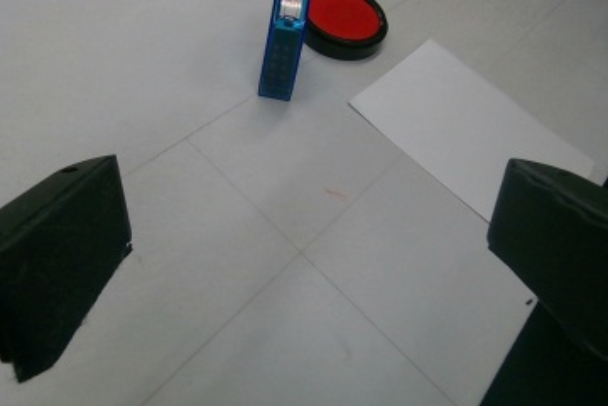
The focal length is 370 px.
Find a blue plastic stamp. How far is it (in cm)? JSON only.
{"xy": [287, 24], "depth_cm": 18.9}
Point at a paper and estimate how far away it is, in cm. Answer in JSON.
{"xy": [451, 120], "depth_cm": 24.9}
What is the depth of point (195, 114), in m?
0.216
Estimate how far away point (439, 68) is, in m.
0.272
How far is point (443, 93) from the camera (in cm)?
26.0
